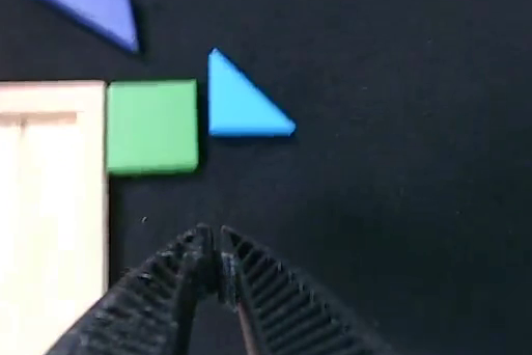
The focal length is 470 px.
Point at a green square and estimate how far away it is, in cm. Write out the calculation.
Position in the image: (151, 115)
Opposite edges: (150, 81), (152, 172)
Apparent size = √((152 - 150)² + (172 - 81)²) = 91 px
True size ≈ 3.8 cm
Distance from the camera = focal length × true size / apparent size = 470 × 3.8 / 91 = 19.6 cm
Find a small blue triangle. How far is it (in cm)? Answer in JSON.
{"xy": [242, 111], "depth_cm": 19.4}
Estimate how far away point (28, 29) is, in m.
0.205
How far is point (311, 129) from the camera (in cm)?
20.4
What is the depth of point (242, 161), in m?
0.198
